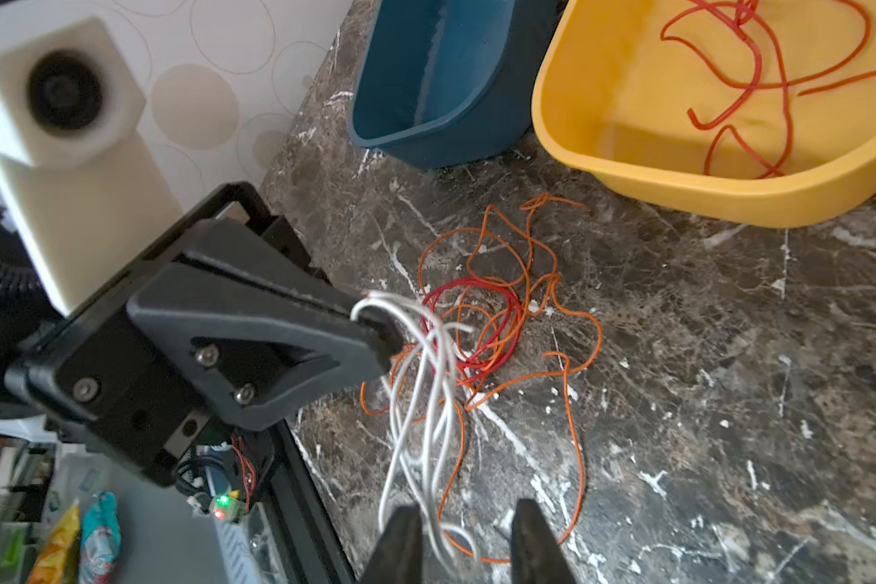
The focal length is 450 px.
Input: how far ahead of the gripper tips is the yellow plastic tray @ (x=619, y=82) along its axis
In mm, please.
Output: 234 millimetres
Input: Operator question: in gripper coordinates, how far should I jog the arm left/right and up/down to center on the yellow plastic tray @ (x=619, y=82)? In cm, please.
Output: right 9.9 centimetres, up 6.0 centimetres
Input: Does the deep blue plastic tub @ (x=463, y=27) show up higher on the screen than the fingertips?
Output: yes
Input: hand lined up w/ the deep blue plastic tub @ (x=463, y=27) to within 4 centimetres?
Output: no
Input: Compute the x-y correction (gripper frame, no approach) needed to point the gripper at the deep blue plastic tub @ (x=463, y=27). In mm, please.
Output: right 3 millimetres, up 89 millimetres
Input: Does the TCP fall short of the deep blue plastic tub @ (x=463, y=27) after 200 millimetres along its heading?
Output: yes
